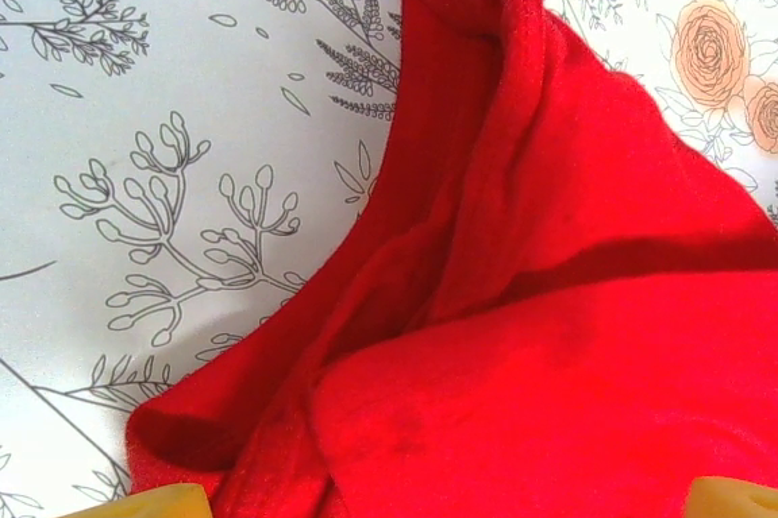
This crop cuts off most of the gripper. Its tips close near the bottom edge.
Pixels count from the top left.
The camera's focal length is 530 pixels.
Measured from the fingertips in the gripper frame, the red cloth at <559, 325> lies twenty-nine millimetres right, ten millimetres up and fifty millimetres forward.
